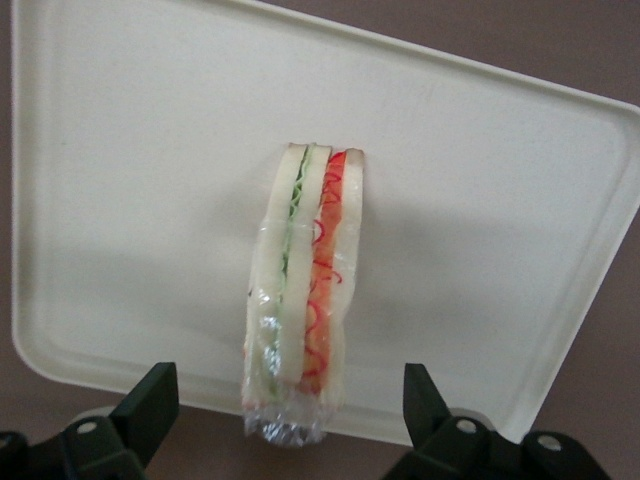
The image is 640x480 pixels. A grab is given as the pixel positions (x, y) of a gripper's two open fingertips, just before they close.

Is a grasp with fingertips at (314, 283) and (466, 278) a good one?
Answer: No

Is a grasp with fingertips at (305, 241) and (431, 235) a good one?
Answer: No

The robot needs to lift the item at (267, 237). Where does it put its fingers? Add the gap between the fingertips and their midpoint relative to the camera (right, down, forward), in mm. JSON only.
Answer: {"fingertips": [[231, 288], [369, 304]], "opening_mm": 74, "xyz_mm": [-11, 28, 207]}

